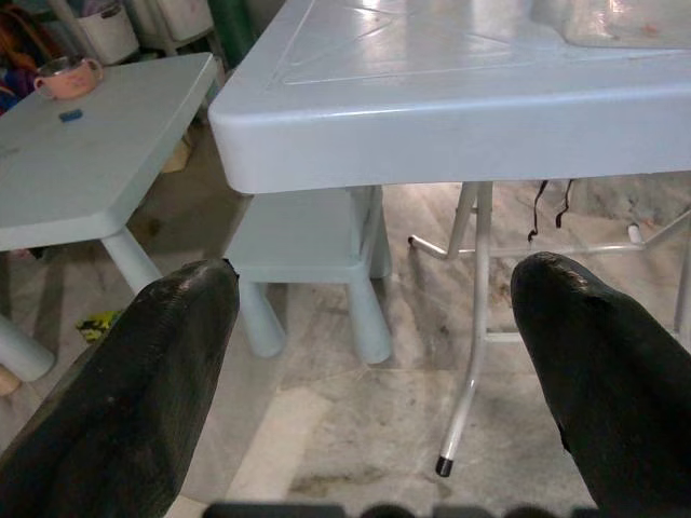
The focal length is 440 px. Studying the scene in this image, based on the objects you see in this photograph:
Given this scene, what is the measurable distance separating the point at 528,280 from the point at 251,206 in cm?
86.0

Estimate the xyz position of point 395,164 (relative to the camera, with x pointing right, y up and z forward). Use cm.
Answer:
(2.3, 4.6, 21.6)

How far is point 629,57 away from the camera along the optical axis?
20.7 centimetres

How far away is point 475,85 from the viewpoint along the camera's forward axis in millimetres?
206

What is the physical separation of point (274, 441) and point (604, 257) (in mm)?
856

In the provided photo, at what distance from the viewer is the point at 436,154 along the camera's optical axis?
21.1 cm

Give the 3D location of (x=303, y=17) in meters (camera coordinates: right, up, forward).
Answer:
(-0.034, 0.181, 0.328)

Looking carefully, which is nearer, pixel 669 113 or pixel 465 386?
pixel 669 113

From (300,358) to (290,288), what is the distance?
0.21 meters

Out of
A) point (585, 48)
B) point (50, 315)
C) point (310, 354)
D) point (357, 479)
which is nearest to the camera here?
point (585, 48)

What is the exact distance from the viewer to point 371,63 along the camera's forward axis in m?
0.24

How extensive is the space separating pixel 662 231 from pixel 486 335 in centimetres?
50.5

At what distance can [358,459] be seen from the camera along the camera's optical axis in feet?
2.67

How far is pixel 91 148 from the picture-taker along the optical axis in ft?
2.86

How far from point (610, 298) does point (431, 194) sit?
124.1 cm

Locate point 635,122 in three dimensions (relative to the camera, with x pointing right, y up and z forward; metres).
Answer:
(0.125, 0.060, 0.192)

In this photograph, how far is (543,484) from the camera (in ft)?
2.43

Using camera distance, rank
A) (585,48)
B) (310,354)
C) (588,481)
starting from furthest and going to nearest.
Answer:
1. (310,354)
2. (585,48)
3. (588,481)

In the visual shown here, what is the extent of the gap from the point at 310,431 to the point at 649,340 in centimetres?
86.9

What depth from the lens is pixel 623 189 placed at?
122.1 cm

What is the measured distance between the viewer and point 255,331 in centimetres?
93.2

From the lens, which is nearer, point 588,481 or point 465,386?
point 588,481

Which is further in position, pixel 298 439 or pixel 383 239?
pixel 383 239
